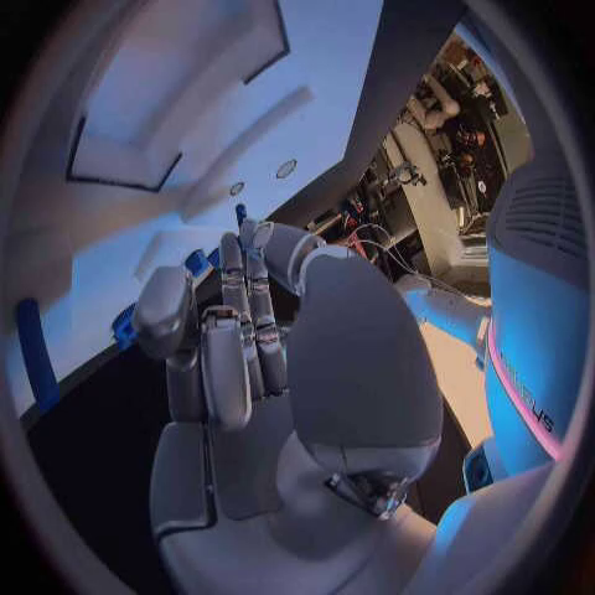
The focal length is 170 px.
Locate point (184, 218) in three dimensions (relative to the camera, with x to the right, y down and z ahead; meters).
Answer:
(-0.080, -0.046, 0.102)

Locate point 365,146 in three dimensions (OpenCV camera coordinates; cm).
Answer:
(11.4, -19.2, 21.0)

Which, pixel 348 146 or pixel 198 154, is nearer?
pixel 198 154

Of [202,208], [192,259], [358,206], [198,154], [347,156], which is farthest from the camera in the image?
[358,206]

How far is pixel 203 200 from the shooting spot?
100 mm

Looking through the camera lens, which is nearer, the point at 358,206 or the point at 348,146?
the point at 348,146

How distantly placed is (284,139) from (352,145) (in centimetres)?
14.2

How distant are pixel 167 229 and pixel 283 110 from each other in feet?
0.33

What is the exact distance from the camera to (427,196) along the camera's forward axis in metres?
2.01

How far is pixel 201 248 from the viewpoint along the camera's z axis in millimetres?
161

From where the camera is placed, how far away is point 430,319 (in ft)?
1.24

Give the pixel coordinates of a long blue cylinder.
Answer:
[39,355]

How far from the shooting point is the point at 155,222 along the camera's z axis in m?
0.08

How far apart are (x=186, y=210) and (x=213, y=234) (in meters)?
0.06

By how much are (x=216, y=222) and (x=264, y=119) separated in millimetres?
92

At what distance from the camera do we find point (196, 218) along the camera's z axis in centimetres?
11.3

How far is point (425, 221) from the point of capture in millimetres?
2199

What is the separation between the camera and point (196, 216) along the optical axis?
0.11 m
